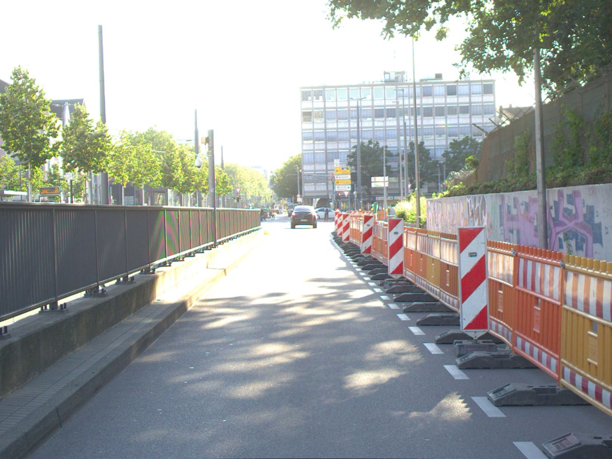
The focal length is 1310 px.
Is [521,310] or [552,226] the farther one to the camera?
[552,226]

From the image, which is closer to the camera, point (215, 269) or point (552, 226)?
point (552, 226)

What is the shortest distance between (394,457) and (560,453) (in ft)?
3.29

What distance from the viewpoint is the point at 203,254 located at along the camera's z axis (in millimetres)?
26849

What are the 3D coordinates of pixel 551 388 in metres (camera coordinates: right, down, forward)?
(2.00, 1.29, 10.65)

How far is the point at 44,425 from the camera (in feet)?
27.0

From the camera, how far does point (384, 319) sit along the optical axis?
57.2ft

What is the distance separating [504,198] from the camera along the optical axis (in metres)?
31.6

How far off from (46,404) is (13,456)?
1.79 m

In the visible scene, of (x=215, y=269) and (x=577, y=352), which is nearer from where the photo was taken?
(x=577, y=352)

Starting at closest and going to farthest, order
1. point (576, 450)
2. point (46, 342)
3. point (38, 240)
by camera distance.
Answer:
point (576, 450), point (46, 342), point (38, 240)

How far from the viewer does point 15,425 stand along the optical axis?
26.8 ft

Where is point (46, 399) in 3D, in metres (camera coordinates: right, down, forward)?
(-1.85, 1.20, 9.32)

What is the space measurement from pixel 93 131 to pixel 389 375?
42.8 meters

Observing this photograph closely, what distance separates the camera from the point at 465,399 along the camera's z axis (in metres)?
10.2

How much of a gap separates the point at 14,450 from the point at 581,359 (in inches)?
166

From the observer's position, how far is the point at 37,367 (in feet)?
32.8

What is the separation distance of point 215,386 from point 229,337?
4.11 m

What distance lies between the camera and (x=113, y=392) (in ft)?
35.0

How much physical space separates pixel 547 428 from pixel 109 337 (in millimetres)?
5854

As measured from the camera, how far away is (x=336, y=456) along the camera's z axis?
793cm

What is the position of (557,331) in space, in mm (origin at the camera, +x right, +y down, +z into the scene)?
(2009, 813, 10461)

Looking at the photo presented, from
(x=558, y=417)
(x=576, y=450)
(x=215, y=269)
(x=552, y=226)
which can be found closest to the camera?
(x=576, y=450)
